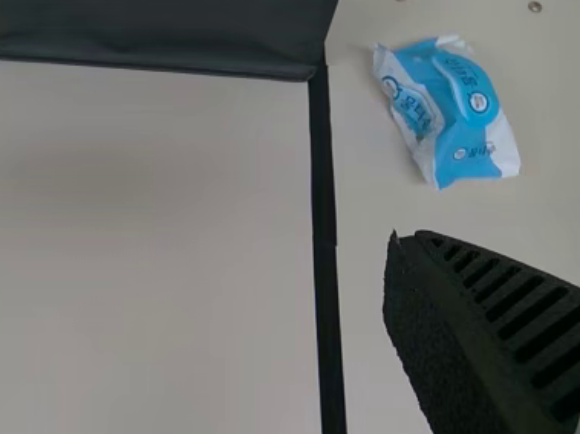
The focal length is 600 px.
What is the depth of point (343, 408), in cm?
41.9
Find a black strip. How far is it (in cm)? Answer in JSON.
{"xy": [319, 90], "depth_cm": 53.4}
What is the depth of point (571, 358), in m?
0.08
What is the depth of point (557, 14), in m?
0.60
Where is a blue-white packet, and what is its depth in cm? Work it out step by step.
Pixel: (447, 113)
Opposite edges: (401, 130), (493, 89)
Size in the image = sqrt((493 - 401)^2 + (130 - 89)^2) = 101 px
Physical size: about 8.1 cm
Depth = focal length * physical size / size in the image = 600 * 8.1 / 101 = 48.1 cm
